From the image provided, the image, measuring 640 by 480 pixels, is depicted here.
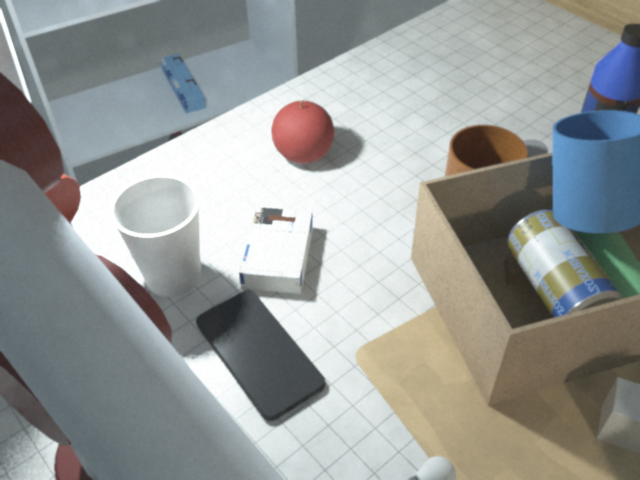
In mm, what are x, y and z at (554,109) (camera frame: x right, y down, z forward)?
(334, -186, 1005)

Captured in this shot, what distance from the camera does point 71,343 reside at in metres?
0.361

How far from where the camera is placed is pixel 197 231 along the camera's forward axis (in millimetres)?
742

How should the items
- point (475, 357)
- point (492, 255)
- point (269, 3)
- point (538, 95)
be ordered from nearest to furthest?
point (475, 357) → point (492, 255) → point (538, 95) → point (269, 3)

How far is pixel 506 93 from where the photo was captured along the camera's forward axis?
1.033m

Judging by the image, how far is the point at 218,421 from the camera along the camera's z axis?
365 millimetres

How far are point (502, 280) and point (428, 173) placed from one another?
0.194 metres

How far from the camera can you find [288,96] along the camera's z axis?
3.398ft

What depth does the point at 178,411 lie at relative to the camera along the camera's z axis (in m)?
0.356

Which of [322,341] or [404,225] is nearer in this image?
[322,341]

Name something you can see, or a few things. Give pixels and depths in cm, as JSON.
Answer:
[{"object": "box", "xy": [276, 250], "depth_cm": 79.4}, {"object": "phone", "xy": [260, 355], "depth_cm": 72.4}]

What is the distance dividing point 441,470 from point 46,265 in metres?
0.393

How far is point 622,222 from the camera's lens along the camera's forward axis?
681 millimetres

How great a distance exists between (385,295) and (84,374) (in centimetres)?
46.8

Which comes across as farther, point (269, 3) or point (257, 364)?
point (269, 3)

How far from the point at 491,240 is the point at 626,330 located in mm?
208

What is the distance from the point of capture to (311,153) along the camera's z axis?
895mm

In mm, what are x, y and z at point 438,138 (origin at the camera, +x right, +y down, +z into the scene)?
(162, -139, 966)
